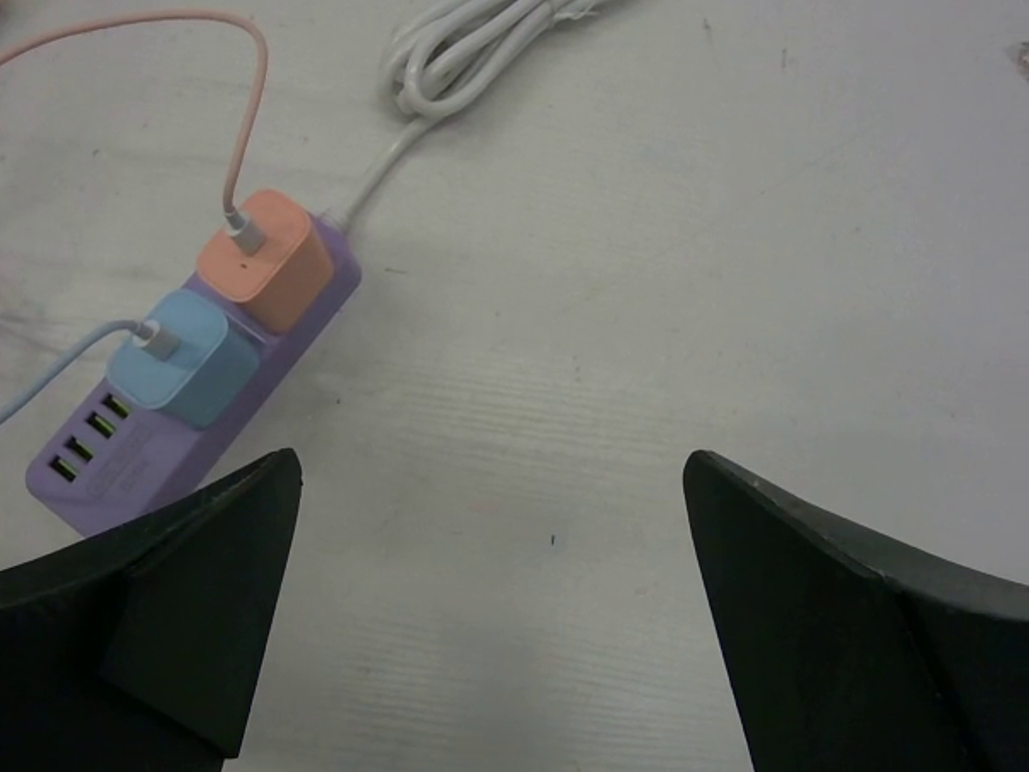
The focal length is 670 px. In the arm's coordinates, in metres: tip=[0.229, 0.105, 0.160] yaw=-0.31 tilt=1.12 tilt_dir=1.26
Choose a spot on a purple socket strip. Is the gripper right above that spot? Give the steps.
Purple socket strip: pixel (149, 460)
Going straight down, the gripper lands at: (493, 511)
Gap right in the image ≈ -0.136 m
Gap up in the image ≈ 0.016 m
Image right, in the arm's axes = (cos(yaw), sin(yaw)) = (cos(-0.31), sin(-0.31)) = (0.952, -0.305)
Image up, in the arm's axes = (-sin(yaw), cos(yaw)) = (0.305, 0.952)
Move = gap right · image right + gap up · image up = -0.136 · (0.952, -0.305) + 0.016 · (0.305, 0.952) = (-0.125, 0.057) m
Goal = tip + move = (0.229, 0.105) + (-0.125, 0.057) = (0.104, 0.162) m
Distance to move = √((-0.125)² + 0.057²) = 0.137 m
Lined up (within 0.02 m)? 0.137 ≥ 0.02, so no
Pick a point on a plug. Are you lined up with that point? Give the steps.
Plug: pixel (273, 282)
Going straight down, the gripper lands at: (493, 511)
Gap right in the image ≈ -0.079 m
Gap up in the image ≈ 0.076 m
Image right, in the arm's axes = (cos(yaw), sin(yaw)) = (cos(-0.31), sin(-0.31)) = (0.952, -0.305)
Image up, in the arm's axes = (-sin(yaw), cos(yaw)) = (0.305, 0.952)
Move = gap right · image right + gap up · image up = -0.079 · (0.952, -0.305) + 0.076 · (0.305, 0.952) = (-0.052, 0.096) m
Goal = tip + move = (0.229, 0.105) + (-0.052, 0.096) = (0.177, 0.201) m
Distance to move = √((-0.052)² + 0.096²) = 0.109 m
Lined up (within 0.02 m)? 0.109 ≥ 0.02, so no
